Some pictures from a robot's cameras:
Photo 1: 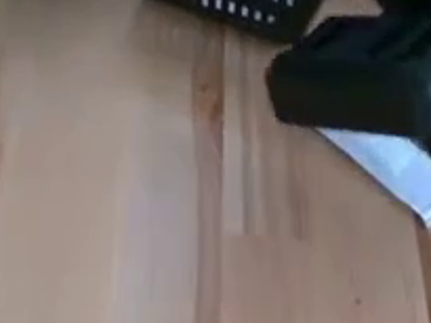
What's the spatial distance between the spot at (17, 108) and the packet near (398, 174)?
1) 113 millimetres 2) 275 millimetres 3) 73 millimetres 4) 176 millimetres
4) 176 millimetres
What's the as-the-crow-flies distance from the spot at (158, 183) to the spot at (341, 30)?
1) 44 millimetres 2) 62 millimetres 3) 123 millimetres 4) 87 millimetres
3) 123 millimetres
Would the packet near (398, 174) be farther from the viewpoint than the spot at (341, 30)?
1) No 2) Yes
2) Yes
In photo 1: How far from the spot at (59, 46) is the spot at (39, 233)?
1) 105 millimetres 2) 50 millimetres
1) 105 millimetres
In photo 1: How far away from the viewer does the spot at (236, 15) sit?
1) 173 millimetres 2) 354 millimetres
2) 354 millimetres
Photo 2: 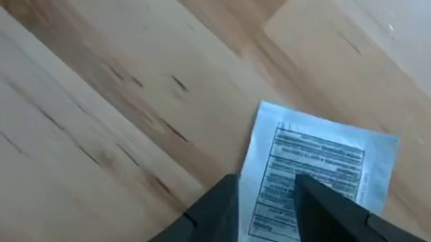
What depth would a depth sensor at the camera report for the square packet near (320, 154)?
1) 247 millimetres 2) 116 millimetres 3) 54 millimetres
2) 116 millimetres
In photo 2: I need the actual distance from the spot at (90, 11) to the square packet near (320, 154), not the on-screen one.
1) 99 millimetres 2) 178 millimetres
1) 99 millimetres
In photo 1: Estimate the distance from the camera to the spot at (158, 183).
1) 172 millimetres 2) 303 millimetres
2) 303 millimetres
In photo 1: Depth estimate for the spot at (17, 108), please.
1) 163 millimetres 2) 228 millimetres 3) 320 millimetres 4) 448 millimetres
3) 320 millimetres
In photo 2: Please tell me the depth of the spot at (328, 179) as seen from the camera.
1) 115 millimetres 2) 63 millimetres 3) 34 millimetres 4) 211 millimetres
1) 115 millimetres
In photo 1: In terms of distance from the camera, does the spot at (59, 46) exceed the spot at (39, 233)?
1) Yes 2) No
1) Yes
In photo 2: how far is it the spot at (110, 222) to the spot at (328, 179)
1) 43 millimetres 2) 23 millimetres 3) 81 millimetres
3) 81 millimetres
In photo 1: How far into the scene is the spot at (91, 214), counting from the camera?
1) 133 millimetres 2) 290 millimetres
2) 290 millimetres
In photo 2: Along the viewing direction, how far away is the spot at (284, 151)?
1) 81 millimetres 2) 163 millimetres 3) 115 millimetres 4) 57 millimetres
3) 115 millimetres
